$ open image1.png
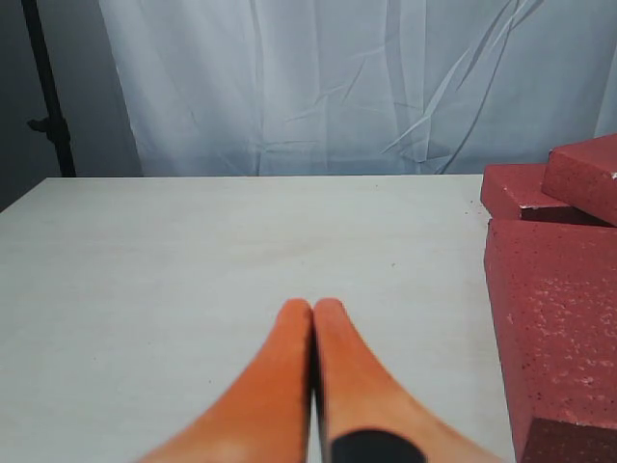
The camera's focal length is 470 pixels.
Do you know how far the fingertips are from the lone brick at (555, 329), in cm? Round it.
The distance from the fingertips to the lone brick at (555, 329) is 27 cm.
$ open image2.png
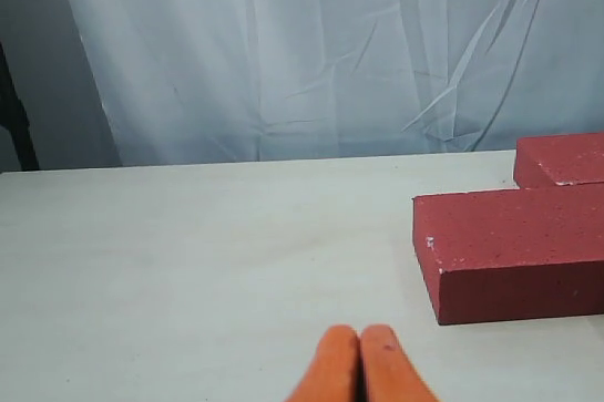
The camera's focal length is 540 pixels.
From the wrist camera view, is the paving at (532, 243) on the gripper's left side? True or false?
false
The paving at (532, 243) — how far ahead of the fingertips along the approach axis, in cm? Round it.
The approach-axis offset between the TCP and the paving at (532, 243) is 28 cm.
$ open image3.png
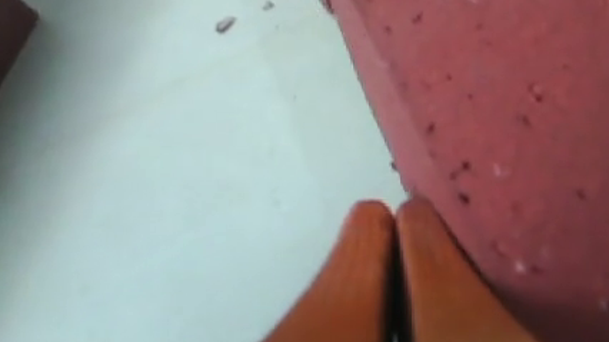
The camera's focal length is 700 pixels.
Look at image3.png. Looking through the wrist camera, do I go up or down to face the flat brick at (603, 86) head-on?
Pointing the TCP at the flat brick at (603, 86) means moving it in the image up.
